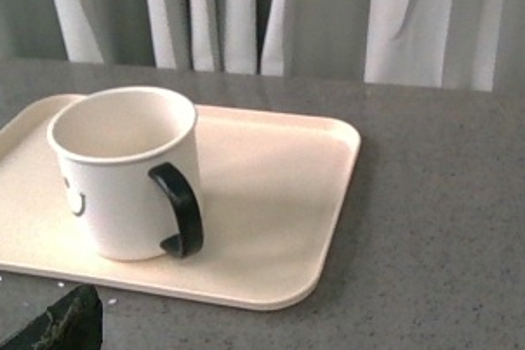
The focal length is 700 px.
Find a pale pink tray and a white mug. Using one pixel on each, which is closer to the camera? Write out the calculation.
Pale pink tray: at (275, 171), depth ≈ 55.9 cm
White mug: at (117, 197), depth ≈ 42.9 cm
Depths: 42.9 < 55.9
Closer to the camera: white mug
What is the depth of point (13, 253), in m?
0.47
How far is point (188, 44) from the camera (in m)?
0.72
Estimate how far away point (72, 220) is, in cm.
50.7
